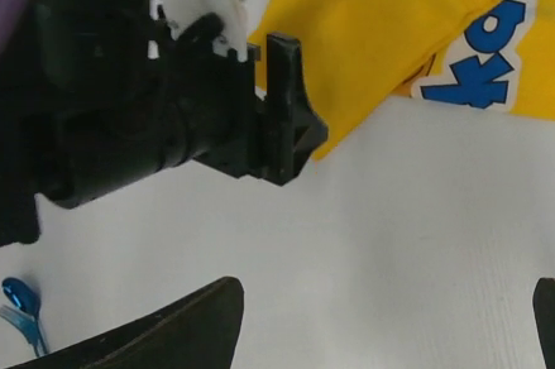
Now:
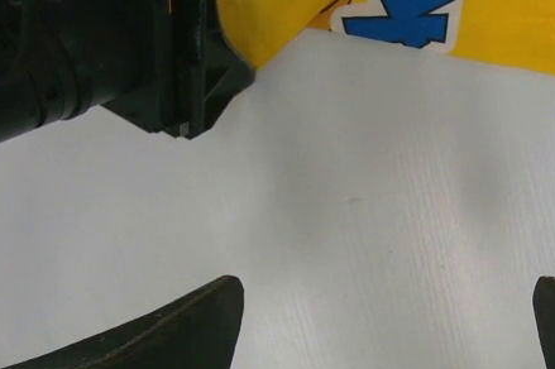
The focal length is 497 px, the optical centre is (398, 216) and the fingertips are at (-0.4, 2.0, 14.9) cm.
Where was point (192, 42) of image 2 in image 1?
[284, 101]
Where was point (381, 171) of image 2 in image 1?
[449, 212]
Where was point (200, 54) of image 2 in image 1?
[290, 112]
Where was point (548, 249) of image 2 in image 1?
out of view
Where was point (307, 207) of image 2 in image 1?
[383, 245]
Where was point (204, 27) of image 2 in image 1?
[293, 89]
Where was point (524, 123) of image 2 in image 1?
out of view
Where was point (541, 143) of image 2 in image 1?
out of view
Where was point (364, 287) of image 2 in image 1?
[430, 318]
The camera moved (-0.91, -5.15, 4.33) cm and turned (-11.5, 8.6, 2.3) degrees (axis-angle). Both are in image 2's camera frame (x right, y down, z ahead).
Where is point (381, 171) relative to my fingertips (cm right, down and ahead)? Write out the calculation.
Same point in image 1: (449, 212)
Lens distortion: small
With the camera's turn undone = (449, 212) rotated by (11.5, -8.6, -2.3) degrees = (372, 110)
Disparity in y = 110 - 171 = -61 px
Pixels from centre = 110 - 216 = -106 px
Depth = (focal length * move down - pixels from centre * move ahead) / disparity = (497 * (-5.15) - (-106) * 4.33) / (-61) = (-2559.55 - (-458.98)) / (-61) = -2100.57 / (-61) = 34.4 cm
Right of the camera = (x - centre x) * depth / focal length = (381 - 398) * 34.4 / 497 = -1.2 cm
Down from the camera = (y - centre y) * depth / focal length = (171 - 216) * 34.4 / 497 = -3.1 cm
Offset = (right, down, depth) - fingertips = (-1.2, -3.1, 34.4) - (-0.4, 2.0, 14.9) = (-0.8, -5.1, 19.5) cm
Would closing now pinch that exact spot? no
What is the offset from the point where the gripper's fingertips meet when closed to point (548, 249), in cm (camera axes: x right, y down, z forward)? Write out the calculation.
Same point in image 1: out of view, so can't triangulate
Depth by eye: about 32.6 cm
Right of the camera = (x - centre x) * depth / focal length = (548 - 398) * 32.6 / 497 = 9.8 cm
Down from the camera = (y - centre y) * depth / focal length = (249 - 216) * 32.6 / 497 = 2.2 cm
Offset = (right, down, depth) - fingertips = (9.8, 2.2, 32.6) - (-0.4, 2.0, 14.9) = (10.2, 0.2, 17.7) cm
Would closing now pinch that exact spot? no
